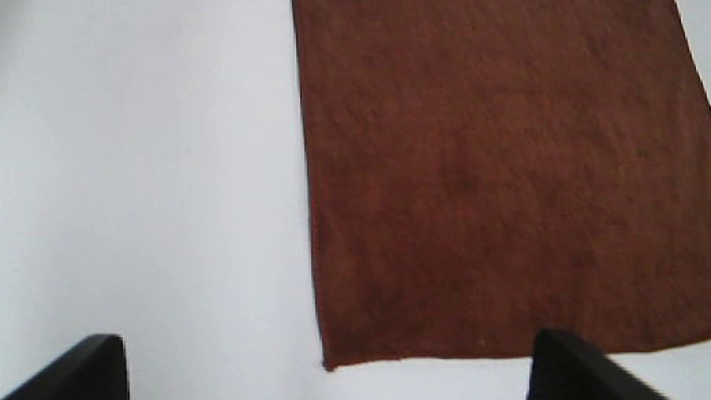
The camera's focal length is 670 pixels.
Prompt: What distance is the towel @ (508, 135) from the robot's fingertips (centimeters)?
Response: 35.3

